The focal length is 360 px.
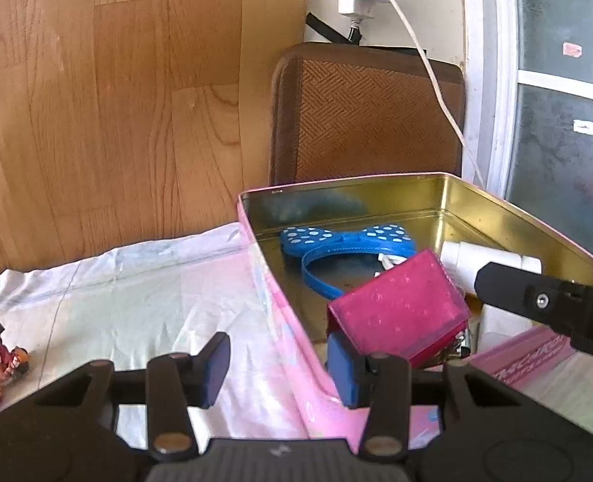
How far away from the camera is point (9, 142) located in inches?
12.49

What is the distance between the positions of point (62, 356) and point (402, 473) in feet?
1.005

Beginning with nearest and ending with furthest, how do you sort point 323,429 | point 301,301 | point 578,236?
point 323,429
point 301,301
point 578,236

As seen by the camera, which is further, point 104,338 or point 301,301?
point 301,301

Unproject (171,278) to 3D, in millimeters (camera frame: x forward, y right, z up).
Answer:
(367, -134, -40)

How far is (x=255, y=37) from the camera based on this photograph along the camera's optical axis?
396 mm

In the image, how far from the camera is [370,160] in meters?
0.527

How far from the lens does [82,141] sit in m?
0.365

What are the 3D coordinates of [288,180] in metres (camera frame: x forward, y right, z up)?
(0.495, -0.011, 0.084)

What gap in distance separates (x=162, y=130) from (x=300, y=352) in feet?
1.115

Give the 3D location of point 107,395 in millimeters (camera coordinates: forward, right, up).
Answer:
(75, -48, -39)

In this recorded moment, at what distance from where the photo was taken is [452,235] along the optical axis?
0.463 metres

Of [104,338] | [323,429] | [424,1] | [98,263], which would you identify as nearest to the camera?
[323,429]

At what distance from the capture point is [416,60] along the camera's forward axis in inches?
19.40

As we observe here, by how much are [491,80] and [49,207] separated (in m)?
0.711

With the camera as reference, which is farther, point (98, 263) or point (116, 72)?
point (98, 263)

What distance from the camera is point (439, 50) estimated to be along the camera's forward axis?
1.721 feet

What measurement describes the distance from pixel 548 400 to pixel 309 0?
0.526 metres

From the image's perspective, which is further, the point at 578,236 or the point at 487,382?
the point at 578,236

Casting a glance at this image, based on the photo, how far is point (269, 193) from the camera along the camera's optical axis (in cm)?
42.4

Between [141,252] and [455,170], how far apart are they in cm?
55.6

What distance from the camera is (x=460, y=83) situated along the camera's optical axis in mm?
540

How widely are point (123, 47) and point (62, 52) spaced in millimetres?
75
